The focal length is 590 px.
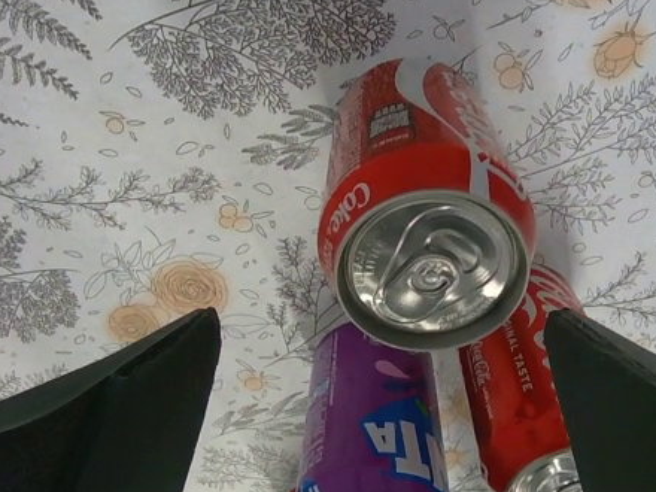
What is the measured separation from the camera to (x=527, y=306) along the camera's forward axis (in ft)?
0.827

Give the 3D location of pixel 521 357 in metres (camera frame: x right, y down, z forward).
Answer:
(0.078, 0.045, 0.231)

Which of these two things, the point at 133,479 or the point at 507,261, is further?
the point at 507,261

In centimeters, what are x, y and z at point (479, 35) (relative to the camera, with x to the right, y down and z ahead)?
(6.2, -8.7, 23.3)

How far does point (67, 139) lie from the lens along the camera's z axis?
27.1cm

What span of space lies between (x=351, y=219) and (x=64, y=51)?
0.165 m

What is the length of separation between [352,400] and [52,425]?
0.191 meters

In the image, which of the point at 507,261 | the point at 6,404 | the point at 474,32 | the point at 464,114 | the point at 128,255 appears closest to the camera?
the point at 6,404

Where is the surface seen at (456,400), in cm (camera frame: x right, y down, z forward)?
(7.8, 9.3, 34.7)

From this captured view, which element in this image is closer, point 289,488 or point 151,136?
point 151,136

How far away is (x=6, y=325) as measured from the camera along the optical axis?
0.334 metres

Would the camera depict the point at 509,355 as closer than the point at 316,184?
Yes

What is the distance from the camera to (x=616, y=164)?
25.9 centimetres

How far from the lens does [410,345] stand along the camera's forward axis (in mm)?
173

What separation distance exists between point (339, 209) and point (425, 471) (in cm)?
12.8

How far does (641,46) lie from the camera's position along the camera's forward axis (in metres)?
0.230

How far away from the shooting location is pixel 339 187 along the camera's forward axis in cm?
16.5

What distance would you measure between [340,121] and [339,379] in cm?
12.3

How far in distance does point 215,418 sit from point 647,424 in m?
0.312

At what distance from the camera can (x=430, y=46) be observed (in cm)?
23.8

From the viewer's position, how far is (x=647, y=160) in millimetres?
257

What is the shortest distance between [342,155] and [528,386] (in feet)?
0.376

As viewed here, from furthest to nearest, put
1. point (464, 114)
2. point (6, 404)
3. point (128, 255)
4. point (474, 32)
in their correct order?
point (128, 255) > point (474, 32) > point (464, 114) > point (6, 404)
